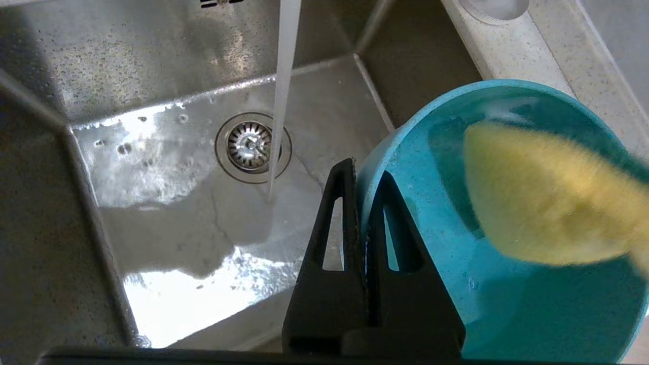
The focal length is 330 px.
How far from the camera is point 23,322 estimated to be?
0.900 ft

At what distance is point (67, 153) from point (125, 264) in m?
0.171

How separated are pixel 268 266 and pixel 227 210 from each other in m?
0.102

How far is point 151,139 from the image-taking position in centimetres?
48.6

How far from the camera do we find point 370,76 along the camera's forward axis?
57.9 cm

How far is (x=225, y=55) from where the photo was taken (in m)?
0.466

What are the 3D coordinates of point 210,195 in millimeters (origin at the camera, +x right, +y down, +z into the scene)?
(-168, 17, 486)

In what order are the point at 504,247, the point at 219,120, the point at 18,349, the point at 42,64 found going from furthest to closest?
1. the point at 219,120
2. the point at 42,64
3. the point at 18,349
4. the point at 504,247

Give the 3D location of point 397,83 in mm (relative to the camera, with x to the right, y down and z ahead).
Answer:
(113, -156, 509)

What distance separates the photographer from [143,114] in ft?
1.611

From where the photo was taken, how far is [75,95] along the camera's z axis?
42.0 centimetres

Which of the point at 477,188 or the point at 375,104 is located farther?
the point at 375,104

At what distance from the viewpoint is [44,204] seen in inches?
14.36

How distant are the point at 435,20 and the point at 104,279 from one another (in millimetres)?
529

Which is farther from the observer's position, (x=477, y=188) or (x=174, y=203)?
(x=174, y=203)

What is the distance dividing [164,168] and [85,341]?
9.22 inches

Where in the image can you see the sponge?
(537,197)

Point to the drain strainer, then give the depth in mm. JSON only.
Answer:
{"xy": [251, 146], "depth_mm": 516}

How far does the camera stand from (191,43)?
0.422 metres
